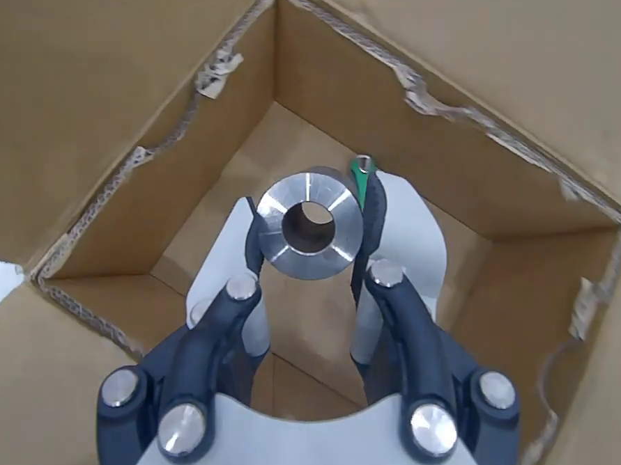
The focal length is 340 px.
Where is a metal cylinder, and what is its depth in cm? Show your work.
Position in the image: (319, 248)
Edge pixels: (293, 174), (325, 278)
Apparent size = √((325 − 293)² + (278 − 174)²) = 109 px
True size ≈ 3.7 cm
Distance = focal length × true size ÷ apparent size = 340 × 3.7 ÷ 109 = 11.5 cm
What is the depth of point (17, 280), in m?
0.309
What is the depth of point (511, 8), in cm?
19.0
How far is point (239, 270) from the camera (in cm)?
9.6
